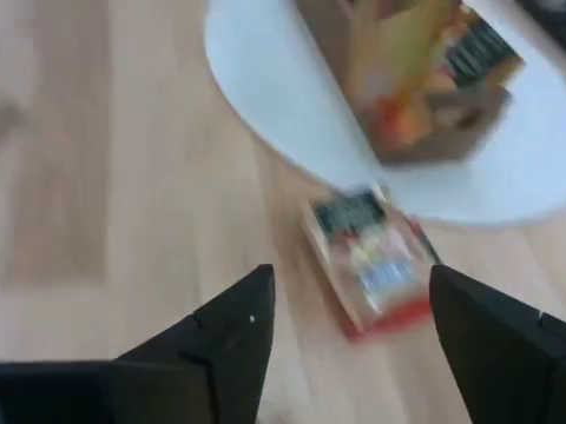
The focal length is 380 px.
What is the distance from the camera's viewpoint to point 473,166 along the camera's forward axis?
0.927ft

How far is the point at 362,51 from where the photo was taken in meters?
0.272

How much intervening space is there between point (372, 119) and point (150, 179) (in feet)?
0.507

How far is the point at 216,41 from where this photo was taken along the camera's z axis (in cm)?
32.2

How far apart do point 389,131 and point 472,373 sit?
19.8 centimetres

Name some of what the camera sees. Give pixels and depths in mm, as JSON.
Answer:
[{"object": "sachet", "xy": [369, 254], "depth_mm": 212}]

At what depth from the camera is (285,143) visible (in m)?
0.267

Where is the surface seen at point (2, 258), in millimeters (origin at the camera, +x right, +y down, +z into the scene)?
(-135, 23, 196)

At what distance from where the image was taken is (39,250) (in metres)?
0.201

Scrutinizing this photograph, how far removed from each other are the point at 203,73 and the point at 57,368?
291 mm

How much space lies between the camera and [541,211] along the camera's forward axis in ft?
0.876

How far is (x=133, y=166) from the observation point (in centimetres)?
23.9

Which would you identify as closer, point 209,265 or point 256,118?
point 209,265

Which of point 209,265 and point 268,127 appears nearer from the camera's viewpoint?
point 209,265

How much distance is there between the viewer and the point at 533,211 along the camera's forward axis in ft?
0.872

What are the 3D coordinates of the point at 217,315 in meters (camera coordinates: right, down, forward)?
(-0.013, 0.020, 0.076)

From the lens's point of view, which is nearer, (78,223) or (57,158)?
(78,223)

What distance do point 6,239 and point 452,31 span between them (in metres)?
0.303
